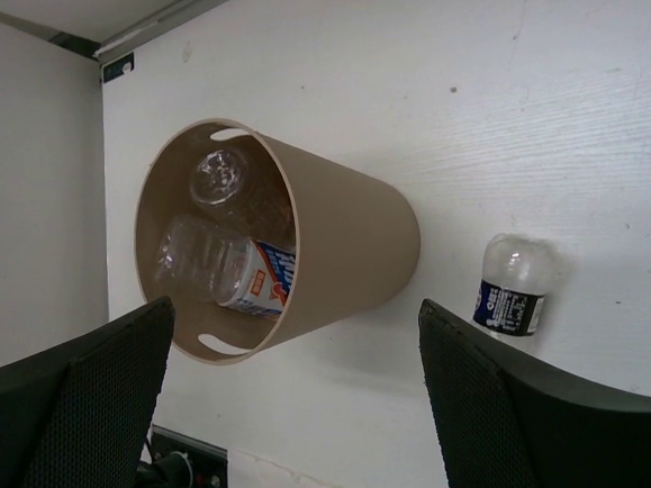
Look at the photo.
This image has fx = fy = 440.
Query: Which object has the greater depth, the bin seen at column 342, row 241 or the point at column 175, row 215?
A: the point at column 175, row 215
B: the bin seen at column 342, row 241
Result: A
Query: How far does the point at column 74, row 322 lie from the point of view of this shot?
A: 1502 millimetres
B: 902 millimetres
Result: B
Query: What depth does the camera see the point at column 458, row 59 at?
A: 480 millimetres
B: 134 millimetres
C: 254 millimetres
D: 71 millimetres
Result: A
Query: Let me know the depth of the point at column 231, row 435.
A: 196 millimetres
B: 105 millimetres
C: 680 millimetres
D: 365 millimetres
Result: C
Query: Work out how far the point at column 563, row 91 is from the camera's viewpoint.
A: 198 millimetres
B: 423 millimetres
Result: B
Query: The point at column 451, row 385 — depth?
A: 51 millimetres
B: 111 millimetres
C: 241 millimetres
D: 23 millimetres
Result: B
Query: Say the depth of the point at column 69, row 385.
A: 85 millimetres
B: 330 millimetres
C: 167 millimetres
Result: A
